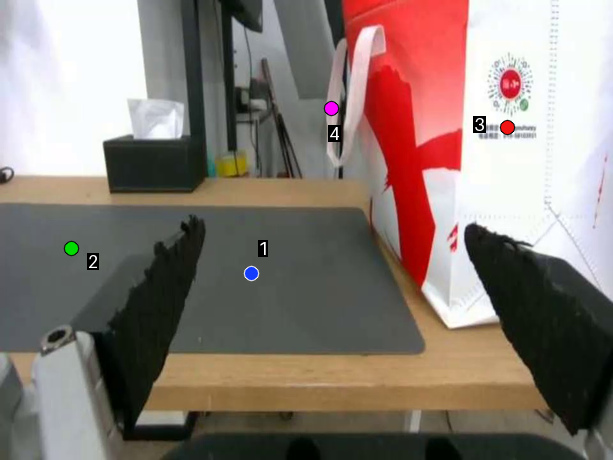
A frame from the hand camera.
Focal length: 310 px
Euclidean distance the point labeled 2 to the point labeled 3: 61.7 cm
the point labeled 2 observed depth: 49.4 cm
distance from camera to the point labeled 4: 45.0 cm
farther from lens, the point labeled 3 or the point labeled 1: the point labeled 1
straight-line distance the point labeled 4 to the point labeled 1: 21.2 cm
